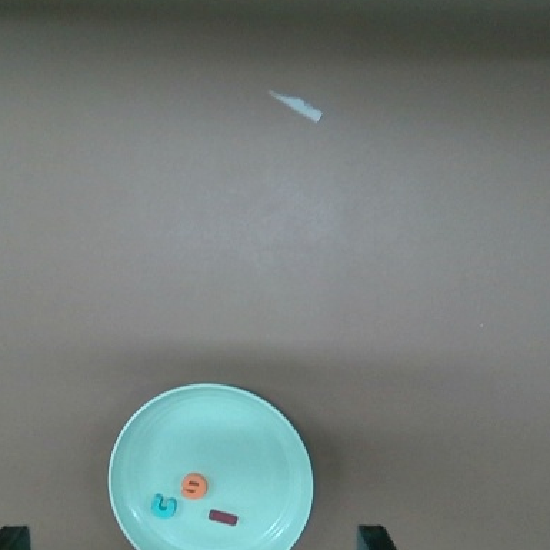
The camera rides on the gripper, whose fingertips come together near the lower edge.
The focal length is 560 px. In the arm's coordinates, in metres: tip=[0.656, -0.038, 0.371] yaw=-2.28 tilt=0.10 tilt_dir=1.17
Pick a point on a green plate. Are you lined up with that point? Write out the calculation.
Green plate: at (269, 437)
Going straight down, the gripper lands at: (255, 347)
Gap right in the image ≈ 0.012 m
Gap up in the image ≈ -0.087 m
Image right, in the arm's axes = (cos(yaw), sin(yaw)) = (cos(-2.28), sin(-2.28)) = (-0.651, -0.759)
Image up, in the arm's axes = (-sin(yaw), cos(yaw)) = (0.759, -0.651)
Move = gap right × image right + gap up × image up = 0.012 × (-0.651, -0.759) + (-0.087) × (0.759, -0.651) = (-0.074, 0.048) m
Target = tip + move = (0.656, -0.038) + (-0.074, 0.048) = (0.582, 0.010) m
Length of the move = √((-0.074)² + 0.048²) = 0.088 m
Lined up (within 0.02 m)? 0.088 ≥ 0.02, so no
